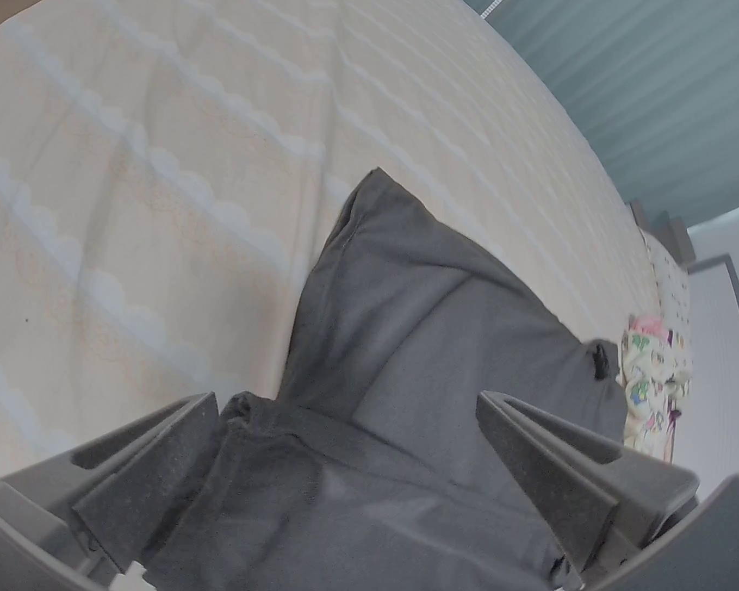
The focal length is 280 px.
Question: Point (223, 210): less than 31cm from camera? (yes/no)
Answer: yes

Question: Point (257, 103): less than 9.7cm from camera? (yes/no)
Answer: no

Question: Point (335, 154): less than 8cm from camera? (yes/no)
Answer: no

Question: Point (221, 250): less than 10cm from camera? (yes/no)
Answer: no

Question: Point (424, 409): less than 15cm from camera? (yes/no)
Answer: no

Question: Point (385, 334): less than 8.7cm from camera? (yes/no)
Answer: no

